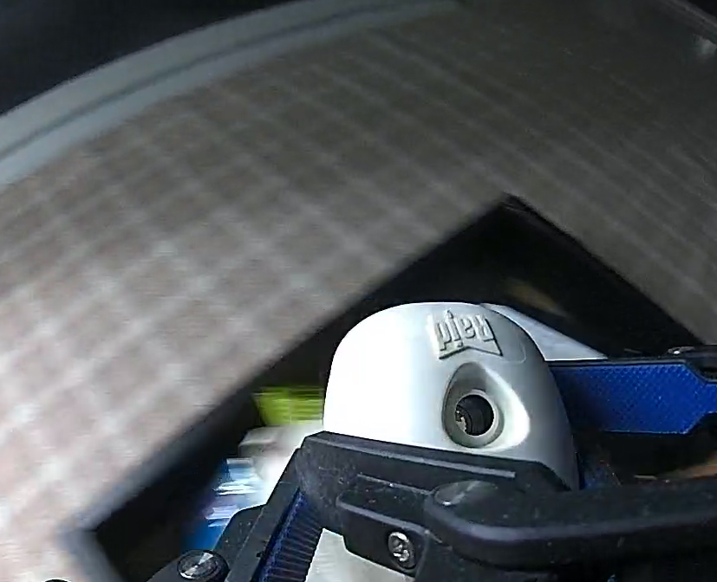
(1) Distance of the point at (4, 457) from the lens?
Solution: about 24.3 cm
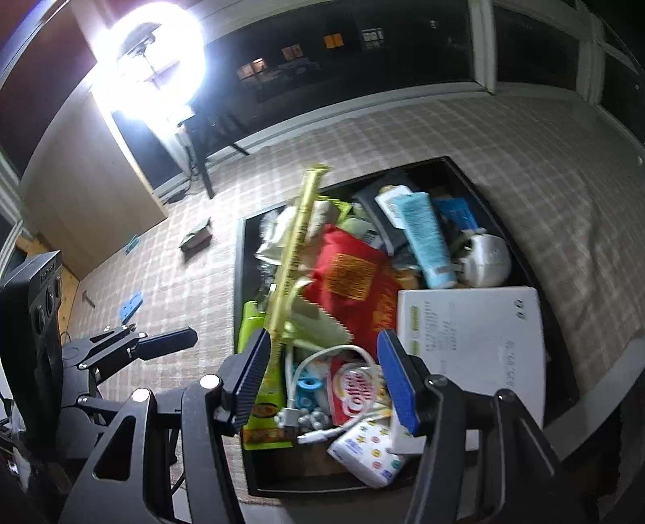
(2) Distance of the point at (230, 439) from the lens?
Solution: about 22.8 cm
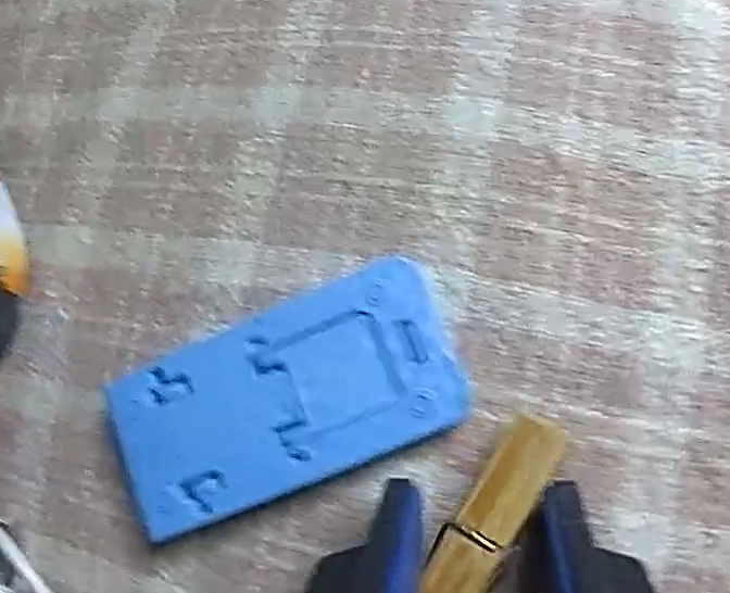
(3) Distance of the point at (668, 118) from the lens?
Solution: about 12.3 cm
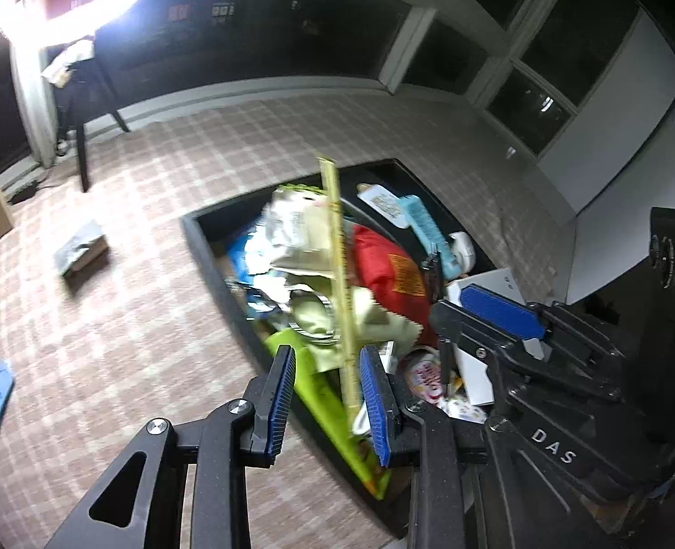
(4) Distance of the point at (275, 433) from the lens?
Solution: about 6.9 cm
